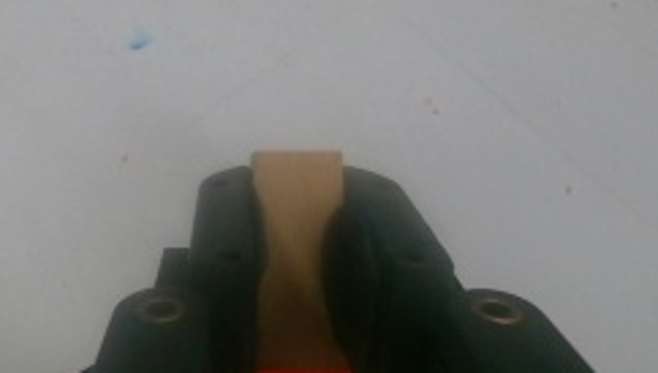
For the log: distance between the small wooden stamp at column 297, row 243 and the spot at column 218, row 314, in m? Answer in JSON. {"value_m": 0.025}
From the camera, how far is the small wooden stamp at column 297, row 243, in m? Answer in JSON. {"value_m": 0.096}
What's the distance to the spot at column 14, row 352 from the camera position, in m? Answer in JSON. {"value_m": 0.184}
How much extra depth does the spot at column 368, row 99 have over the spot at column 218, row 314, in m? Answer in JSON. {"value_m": 0.204}
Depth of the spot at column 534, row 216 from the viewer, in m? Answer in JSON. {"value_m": 0.276}
